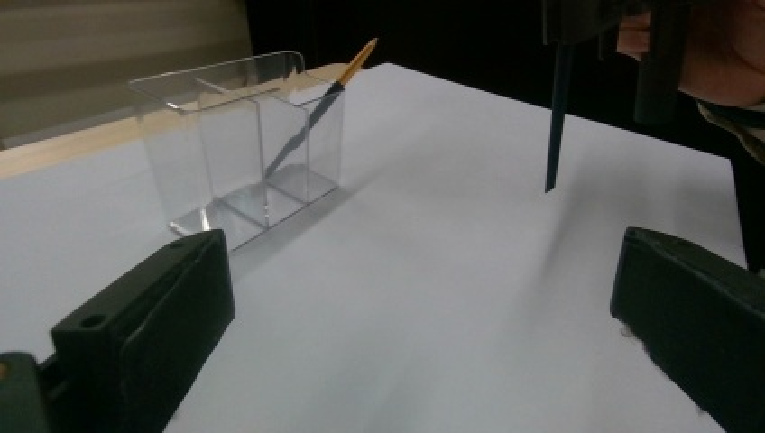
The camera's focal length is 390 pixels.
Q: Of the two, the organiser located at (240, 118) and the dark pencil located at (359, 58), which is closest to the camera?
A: organiser
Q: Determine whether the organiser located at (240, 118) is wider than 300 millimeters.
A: No
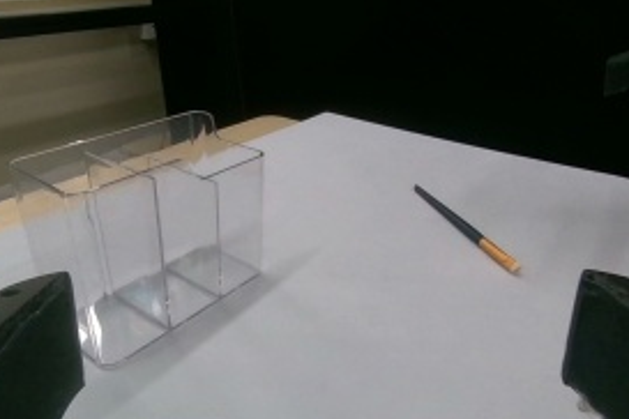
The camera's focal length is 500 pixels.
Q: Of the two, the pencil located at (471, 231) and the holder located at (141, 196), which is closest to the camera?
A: holder
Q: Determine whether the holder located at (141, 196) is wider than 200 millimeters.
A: No
